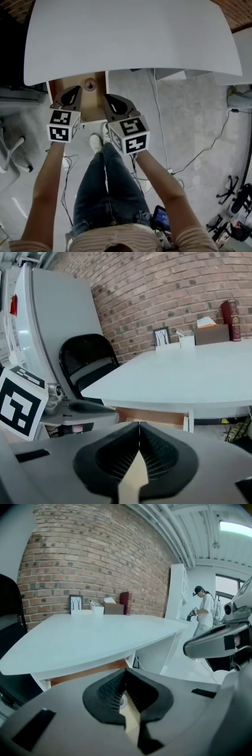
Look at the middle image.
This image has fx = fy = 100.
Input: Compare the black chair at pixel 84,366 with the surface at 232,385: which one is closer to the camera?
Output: The closer one is the surface at 232,385.
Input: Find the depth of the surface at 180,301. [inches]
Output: It's about 20.2 in away.
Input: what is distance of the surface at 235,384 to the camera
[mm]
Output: Approximately 134 mm.
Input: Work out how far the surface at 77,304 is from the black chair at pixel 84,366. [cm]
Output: Straight line: 47.4 cm.
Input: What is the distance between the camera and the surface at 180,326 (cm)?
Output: It's about 58.8 cm away.
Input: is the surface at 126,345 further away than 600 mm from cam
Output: yes
